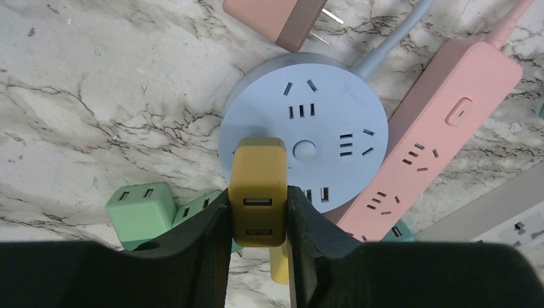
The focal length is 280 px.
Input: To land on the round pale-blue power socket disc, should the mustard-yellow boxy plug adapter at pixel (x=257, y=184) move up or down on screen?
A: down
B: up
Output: B
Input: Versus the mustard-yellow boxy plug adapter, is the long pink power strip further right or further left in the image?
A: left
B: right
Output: B
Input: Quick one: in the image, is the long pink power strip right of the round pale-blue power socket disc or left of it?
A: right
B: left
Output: A
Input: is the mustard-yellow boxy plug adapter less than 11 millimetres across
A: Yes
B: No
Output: B
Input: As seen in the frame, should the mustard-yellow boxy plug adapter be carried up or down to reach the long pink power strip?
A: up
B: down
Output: A
